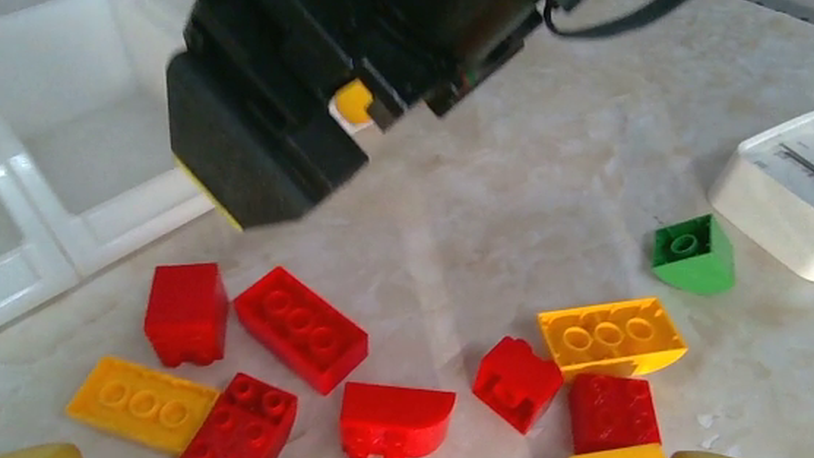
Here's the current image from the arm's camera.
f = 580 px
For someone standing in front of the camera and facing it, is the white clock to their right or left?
Left.
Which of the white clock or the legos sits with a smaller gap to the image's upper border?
The white clock.
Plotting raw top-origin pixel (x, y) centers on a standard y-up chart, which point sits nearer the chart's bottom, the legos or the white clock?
The white clock.
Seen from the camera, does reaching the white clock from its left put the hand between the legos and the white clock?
Yes.
